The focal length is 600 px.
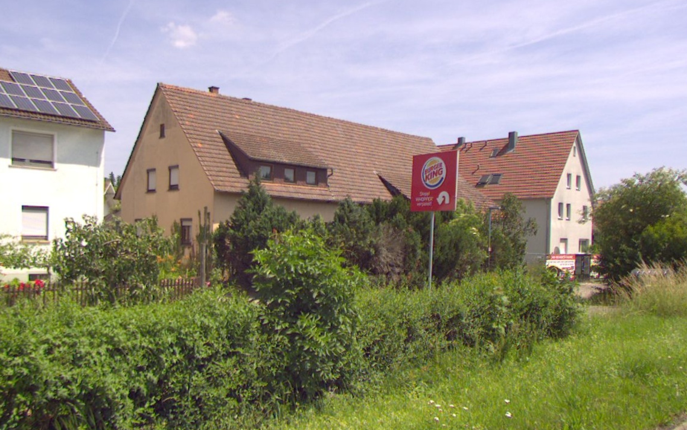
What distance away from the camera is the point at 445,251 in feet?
88.2

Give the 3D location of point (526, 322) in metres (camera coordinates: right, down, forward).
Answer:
(3.16, 1.82, 10.83)

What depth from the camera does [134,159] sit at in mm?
34152

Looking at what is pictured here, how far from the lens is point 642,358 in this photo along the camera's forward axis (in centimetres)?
708

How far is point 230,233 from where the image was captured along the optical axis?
25.1m

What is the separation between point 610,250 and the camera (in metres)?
27.3

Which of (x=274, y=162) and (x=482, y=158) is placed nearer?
(x=274, y=162)

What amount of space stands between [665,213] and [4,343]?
27.2 m

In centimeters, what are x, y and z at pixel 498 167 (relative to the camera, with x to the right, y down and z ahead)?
(1411, -413, 5775)

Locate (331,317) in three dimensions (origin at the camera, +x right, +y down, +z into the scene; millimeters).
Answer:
(-142, 1091, 6640)

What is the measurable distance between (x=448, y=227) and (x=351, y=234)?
338 inches

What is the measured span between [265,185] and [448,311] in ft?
59.3

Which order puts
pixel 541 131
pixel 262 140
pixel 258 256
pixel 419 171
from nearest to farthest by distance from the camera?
1. pixel 258 256
2. pixel 419 171
3. pixel 262 140
4. pixel 541 131

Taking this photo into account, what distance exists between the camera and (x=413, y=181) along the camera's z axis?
11.2 metres

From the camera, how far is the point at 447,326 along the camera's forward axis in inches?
375

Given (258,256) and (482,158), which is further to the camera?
(482,158)

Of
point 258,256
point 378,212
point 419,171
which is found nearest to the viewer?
point 258,256

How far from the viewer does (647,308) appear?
52.5 ft

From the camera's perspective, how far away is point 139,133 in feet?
110

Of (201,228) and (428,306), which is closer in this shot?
(428,306)

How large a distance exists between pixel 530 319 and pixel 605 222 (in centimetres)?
1968

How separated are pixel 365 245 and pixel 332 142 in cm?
1649

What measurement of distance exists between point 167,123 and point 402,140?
65.3 feet
